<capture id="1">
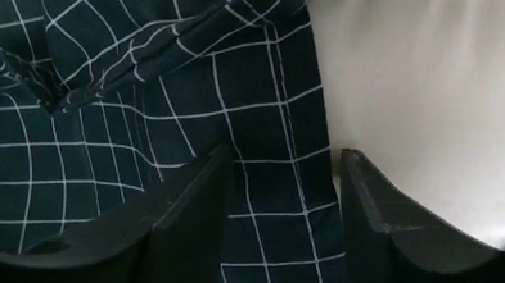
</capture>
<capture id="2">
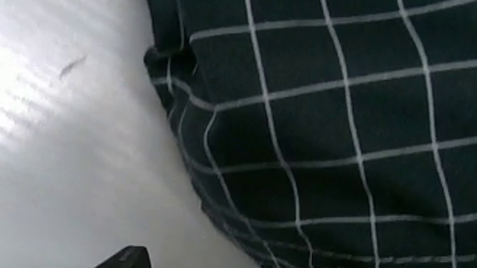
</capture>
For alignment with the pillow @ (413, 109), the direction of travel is right.
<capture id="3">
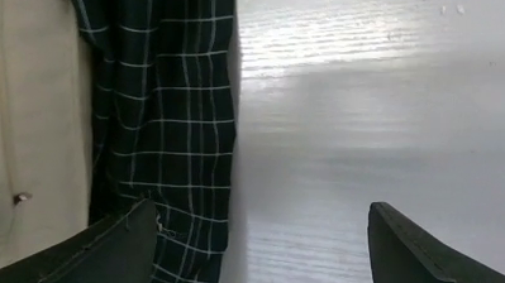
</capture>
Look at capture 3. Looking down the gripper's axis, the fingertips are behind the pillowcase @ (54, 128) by sixty-eight millimetres.
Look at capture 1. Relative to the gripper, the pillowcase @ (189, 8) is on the left.
